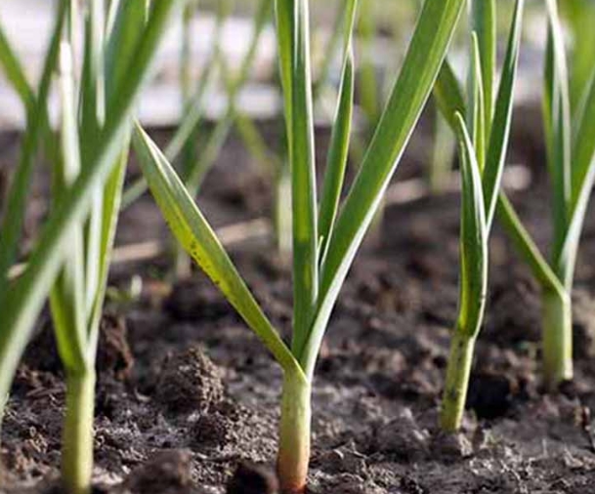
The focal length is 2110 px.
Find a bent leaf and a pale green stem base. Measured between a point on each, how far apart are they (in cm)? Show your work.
Bent leaf: at (203, 243), depth ~ 64.1 cm
Pale green stem base: at (557, 339), depth ~ 80.7 cm
Difference across the image ~ 13.3 cm
Depth difference = 80.7 - 64.1 = 16.6 cm
Distance = sqrt(difference across the image**2 + depth difference**2) = sqrt(13.3**2 + 16.6**2) = 21.3 cm
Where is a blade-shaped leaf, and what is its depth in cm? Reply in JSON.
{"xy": [70, 269], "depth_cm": 56.4}
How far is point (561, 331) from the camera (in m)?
0.80
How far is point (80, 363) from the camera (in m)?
0.59
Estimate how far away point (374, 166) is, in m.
0.65
